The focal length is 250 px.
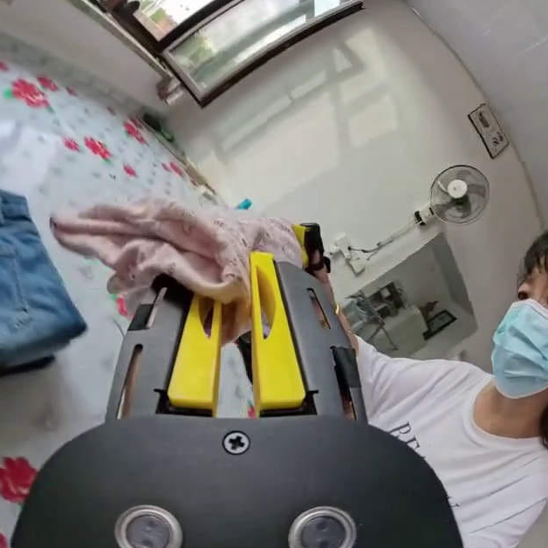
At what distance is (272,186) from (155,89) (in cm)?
113.4

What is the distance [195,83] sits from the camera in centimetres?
123.5

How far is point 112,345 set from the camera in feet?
1.468

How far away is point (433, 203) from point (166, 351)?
1.942 metres

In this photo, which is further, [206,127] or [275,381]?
[206,127]

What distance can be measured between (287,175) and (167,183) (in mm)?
895

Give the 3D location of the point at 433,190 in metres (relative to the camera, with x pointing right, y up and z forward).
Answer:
(1.156, 0.559, 1.500)

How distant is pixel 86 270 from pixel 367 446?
24.94 inches

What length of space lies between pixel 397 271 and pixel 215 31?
225.1cm

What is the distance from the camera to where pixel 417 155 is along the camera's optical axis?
5.186 feet

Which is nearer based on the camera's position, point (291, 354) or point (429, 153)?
point (291, 354)

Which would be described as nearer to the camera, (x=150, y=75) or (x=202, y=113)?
(x=150, y=75)

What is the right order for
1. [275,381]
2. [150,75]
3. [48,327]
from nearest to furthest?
[275,381] → [48,327] → [150,75]

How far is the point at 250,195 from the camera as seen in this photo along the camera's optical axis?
177.5 cm

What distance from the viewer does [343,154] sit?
5.363 ft

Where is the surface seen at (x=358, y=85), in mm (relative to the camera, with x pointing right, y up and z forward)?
(694, 1396, 1477)

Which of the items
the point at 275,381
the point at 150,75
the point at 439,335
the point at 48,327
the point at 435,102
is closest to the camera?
the point at 275,381

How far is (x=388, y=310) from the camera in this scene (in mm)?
1950

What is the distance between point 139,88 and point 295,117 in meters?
1.144

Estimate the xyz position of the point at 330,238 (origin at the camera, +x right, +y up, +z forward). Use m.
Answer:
(0.421, 0.257, 1.791)

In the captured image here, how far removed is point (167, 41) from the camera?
1099 mm

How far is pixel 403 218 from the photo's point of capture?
171.0 cm

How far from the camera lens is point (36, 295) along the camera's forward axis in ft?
0.756
